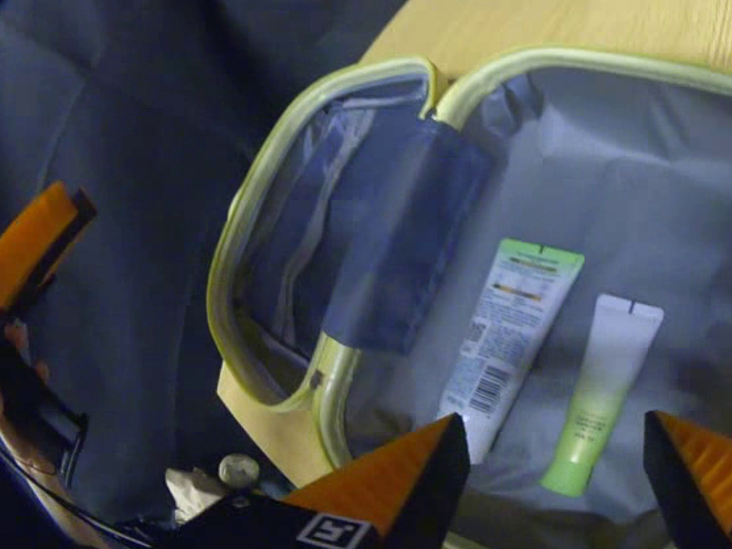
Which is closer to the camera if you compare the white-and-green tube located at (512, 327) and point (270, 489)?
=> The white-and-green tube located at (512, 327) is in front.
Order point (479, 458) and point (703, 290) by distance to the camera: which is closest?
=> The closer one is point (703, 290).
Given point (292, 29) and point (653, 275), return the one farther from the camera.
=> Point (292, 29) is further.
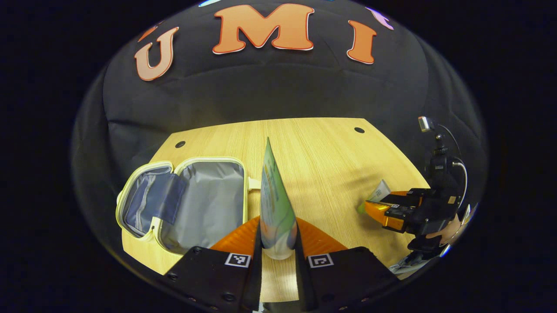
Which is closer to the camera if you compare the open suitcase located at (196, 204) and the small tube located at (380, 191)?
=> The small tube is in front.
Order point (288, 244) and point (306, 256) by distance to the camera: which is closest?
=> The closer one is point (306, 256).
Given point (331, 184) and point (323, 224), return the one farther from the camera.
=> Point (331, 184) is further.
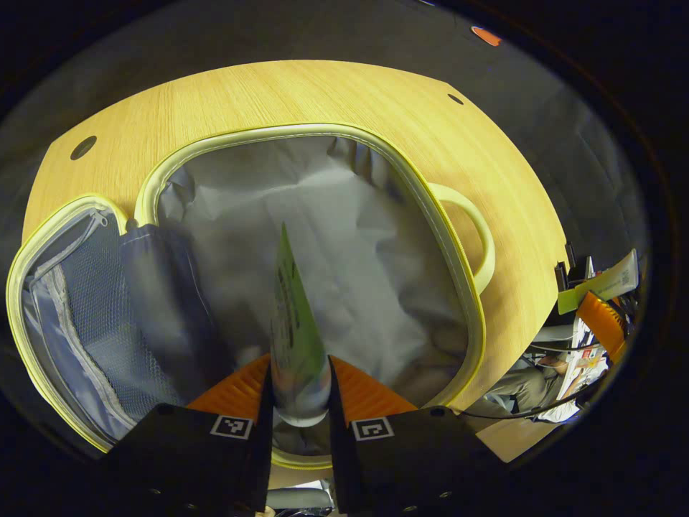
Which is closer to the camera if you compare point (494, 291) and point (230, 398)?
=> Point (230, 398) is in front.
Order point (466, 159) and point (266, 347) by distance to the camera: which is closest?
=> The closer one is point (266, 347).
